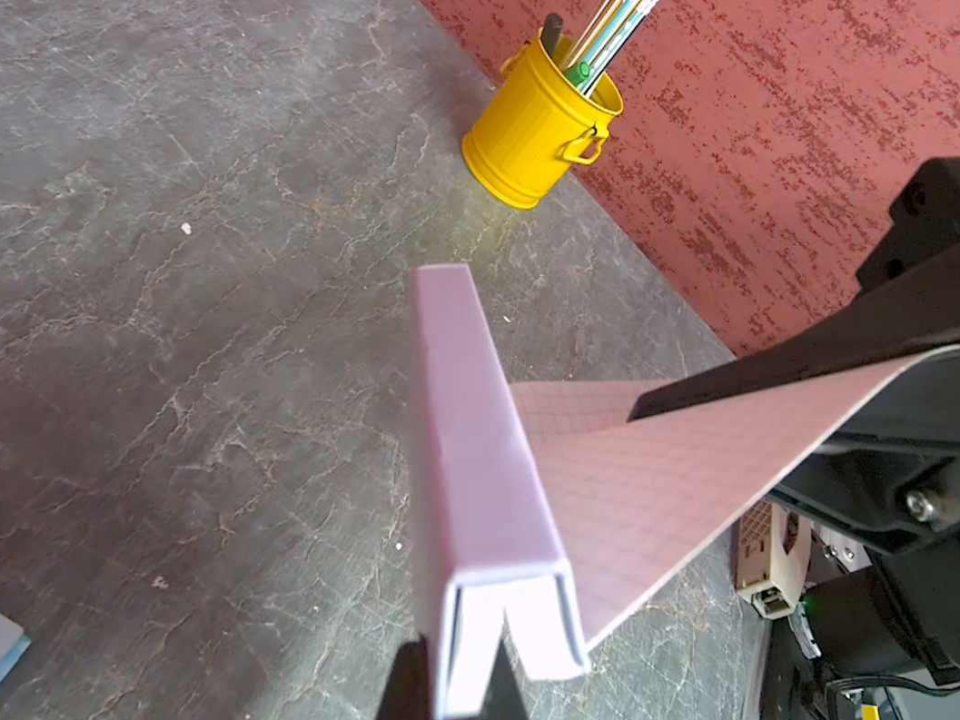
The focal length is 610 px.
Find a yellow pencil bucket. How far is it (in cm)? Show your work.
Pixel: (540, 128)
Endpoints: (503, 200), (566, 81)
Span in the image = √((566 − 503)² + (200 − 81)²) = 135 px
Real span ≈ 11.1 cm
Distance = focal length × real span / span in the image = 610 × 11.1 / 135 = 50.2 cm
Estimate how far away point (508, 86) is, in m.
0.528
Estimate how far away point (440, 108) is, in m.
0.594
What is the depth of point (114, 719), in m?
0.214
